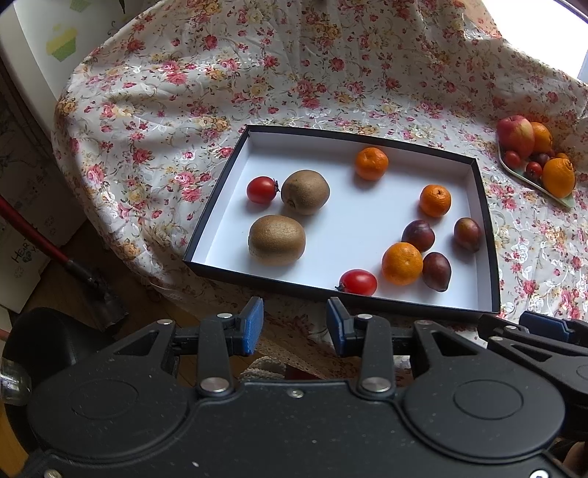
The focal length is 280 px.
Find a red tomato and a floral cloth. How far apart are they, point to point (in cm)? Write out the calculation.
Red tomato: pixel (262, 189), depth ≈ 31.2 cm
Floral cloth: pixel (151, 117), depth ≈ 32.1 cm
Difference across the image ≈ 20.1 cm
Depth difference = 32.1 − 31.2 = 0.9 cm
Straight-line distance = √(difference across the image² + depth difference²) = √(20.1² + 0.9²) = 20.1 cm
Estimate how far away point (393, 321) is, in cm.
24.5
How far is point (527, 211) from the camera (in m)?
0.304
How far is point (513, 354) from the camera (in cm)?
8.4
